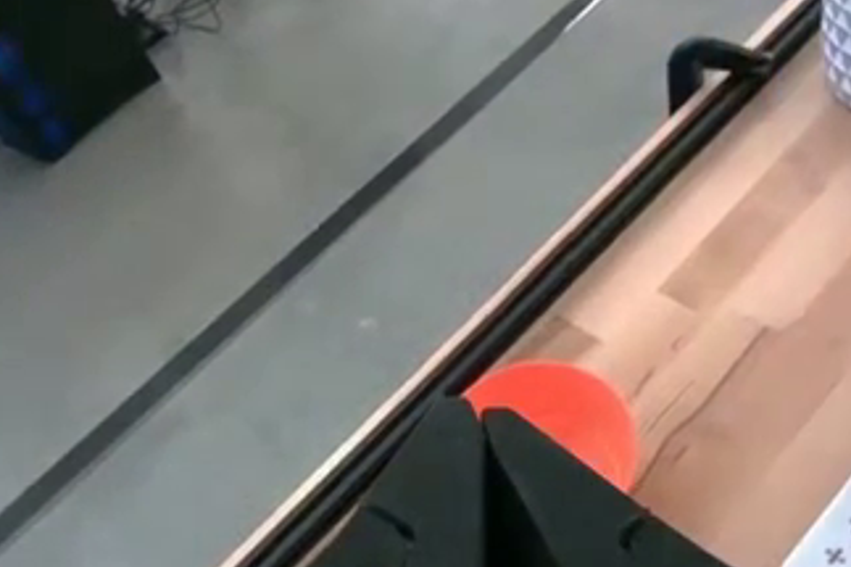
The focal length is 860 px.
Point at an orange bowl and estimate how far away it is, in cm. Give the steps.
Location: (551, 391)
Endpoints: (495, 371), (636, 448)
Apparent size = sqrt((636 - 495)^2 + (448 - 371)^2) = 161 px
Actual size: about 9.7 cm
Distance = focal length * actual size / apparent size = 860 * 9.7 / 161 = 51.8 cm
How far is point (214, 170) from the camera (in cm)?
232.8
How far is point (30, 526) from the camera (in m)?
1.736
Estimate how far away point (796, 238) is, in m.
0.575
